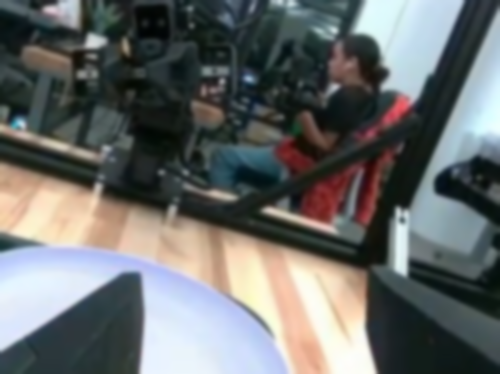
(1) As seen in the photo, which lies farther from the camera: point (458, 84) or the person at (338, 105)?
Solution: Farther: the person at (338, 105)
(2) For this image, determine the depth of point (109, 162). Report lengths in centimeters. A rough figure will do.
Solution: Close to 77 cm.
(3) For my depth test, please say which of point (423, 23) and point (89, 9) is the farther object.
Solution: It would be point (423, 23).
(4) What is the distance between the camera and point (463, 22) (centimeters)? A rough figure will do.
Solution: Close to 76 cm.
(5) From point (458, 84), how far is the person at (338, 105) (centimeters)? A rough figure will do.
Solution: They're about 161 cm apart.
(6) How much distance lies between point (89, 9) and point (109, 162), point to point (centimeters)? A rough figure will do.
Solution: roughly 359 cm
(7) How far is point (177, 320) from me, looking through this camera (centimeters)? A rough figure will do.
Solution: Point (177, 320) sits about 46 cm away.
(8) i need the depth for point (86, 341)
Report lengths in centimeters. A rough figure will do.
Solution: The camera is 7 cm from point (86, 341).
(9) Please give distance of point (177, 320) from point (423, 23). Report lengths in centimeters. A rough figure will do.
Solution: Somewhere around 461 cm.
